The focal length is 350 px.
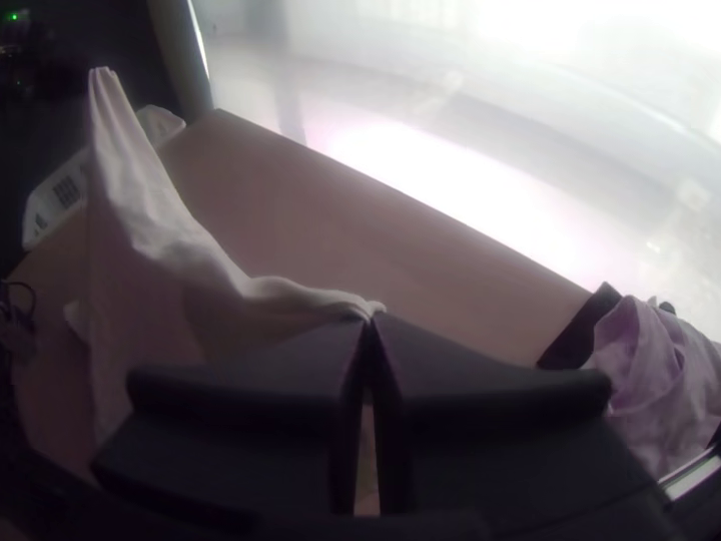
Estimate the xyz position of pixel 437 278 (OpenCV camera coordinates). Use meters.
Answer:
(0.097, 0.010, 0.429)

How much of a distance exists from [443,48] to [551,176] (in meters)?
0.258

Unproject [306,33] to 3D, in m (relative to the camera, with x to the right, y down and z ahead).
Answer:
(-0.116, -0.482, 0.580)

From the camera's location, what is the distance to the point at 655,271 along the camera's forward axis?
1.320 feet

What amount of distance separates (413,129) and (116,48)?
1.503 meters

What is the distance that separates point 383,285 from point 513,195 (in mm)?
287

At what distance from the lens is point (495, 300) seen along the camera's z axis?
0.402 metres

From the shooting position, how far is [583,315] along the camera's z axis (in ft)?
1.201

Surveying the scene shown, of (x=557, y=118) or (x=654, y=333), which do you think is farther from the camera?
(x=557, y=118)

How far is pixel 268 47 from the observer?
68.4cm

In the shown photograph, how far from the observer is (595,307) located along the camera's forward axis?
0.368 metres

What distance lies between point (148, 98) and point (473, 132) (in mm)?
1605

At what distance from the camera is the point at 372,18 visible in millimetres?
465

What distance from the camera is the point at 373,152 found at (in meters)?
0.706

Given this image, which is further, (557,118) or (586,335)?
(557,118)

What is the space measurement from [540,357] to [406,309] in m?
0.172

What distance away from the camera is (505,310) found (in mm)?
391

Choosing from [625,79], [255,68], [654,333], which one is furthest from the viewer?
[255,68]

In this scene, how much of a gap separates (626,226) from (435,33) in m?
0.418

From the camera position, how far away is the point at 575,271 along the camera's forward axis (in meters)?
0.512

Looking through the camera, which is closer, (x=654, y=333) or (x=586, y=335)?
(x=654, y=333)

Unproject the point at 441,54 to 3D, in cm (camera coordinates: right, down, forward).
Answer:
(12.3, -32.7, 44.0)

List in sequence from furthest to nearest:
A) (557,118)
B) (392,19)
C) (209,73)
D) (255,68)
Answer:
(209,73) > (255,68) > (392,19) > (557,118)
